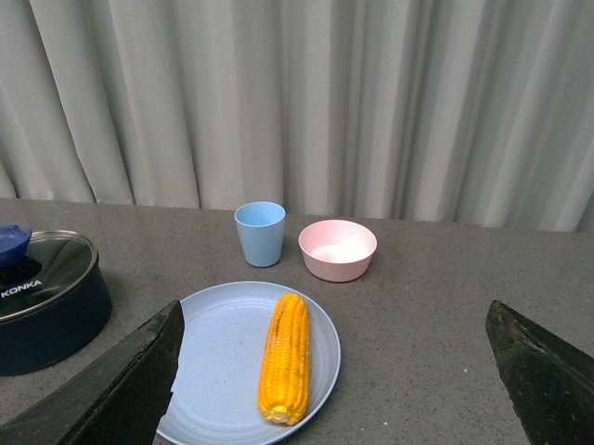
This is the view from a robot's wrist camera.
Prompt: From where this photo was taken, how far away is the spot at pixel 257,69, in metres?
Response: approx. 0.601 metres

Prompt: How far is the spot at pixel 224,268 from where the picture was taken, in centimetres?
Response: approx. 57.9 centimetres

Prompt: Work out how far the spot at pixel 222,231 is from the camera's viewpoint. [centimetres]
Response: approx. 67.4 centimetres

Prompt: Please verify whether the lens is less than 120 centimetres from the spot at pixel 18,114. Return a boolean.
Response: true

